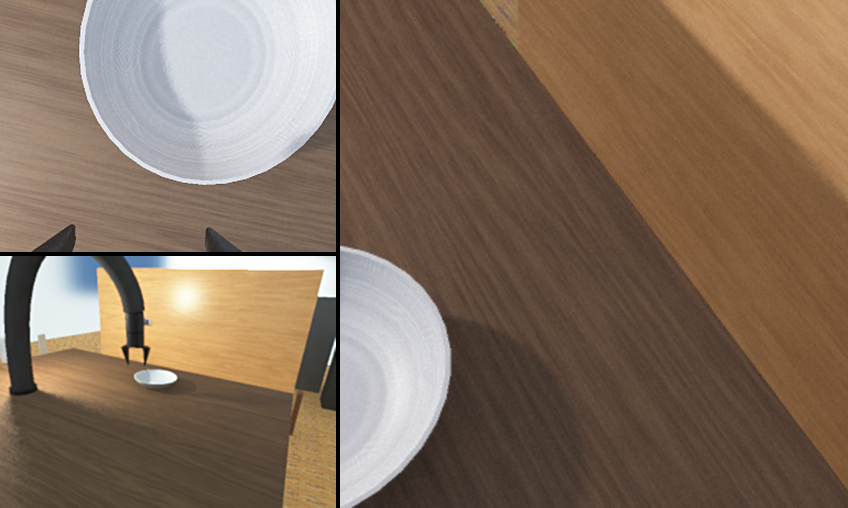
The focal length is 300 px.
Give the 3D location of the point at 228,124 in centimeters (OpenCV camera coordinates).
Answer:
(4.7, 0.0, 23.9)

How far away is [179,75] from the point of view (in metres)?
0.232

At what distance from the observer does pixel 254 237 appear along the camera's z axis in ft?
0.875

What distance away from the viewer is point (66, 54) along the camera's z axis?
224 mm

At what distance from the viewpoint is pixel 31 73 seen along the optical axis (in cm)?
22.3

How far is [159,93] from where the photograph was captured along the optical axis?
0.232 meters

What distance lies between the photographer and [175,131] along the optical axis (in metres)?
0.233

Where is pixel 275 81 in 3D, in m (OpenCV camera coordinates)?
(0.080, -0.033, 0.236)

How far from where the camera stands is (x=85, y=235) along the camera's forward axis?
0.250 meters

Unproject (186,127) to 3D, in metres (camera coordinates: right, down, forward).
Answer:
(0.014, 0.001, 0.236)

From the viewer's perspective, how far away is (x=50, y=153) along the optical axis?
0.235 meters

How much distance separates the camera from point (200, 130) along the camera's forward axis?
237 mm
